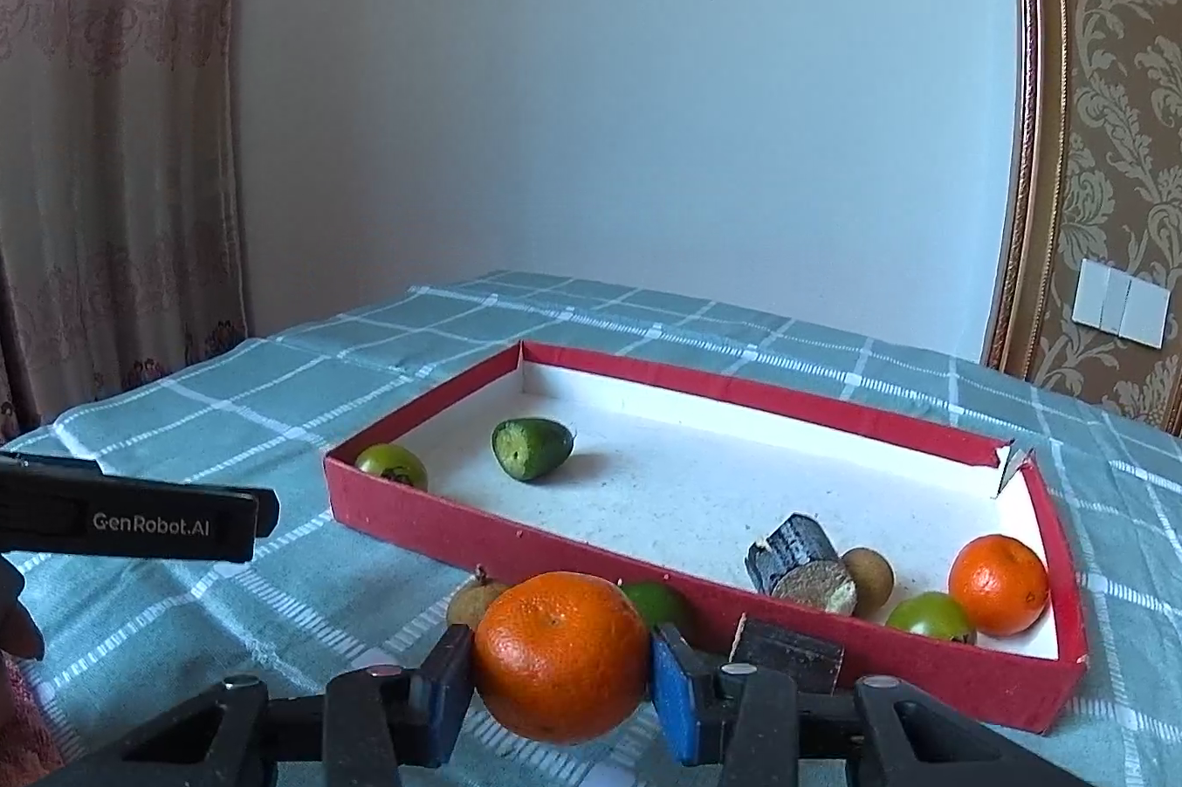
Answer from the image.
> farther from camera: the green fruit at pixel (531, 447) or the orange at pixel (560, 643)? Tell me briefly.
the green fruit
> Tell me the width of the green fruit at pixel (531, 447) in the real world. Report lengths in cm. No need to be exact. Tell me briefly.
Probably around 4 cm.
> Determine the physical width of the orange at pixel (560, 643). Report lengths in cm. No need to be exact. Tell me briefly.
The orange at pixel (560, 643): about 3 cm.
